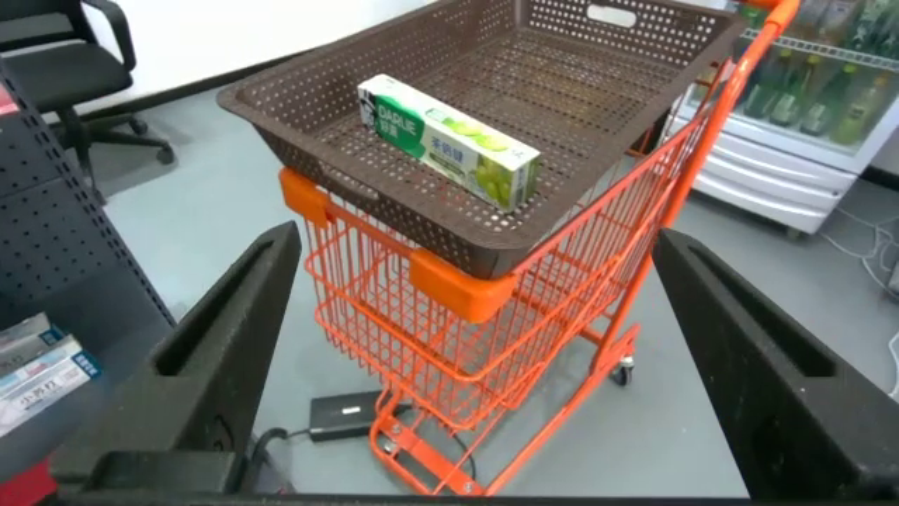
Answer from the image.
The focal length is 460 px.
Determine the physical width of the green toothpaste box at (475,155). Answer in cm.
6.2
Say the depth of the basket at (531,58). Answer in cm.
65.9
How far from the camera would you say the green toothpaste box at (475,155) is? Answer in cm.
42.1
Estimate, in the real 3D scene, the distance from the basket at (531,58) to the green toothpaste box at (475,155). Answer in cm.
32.0
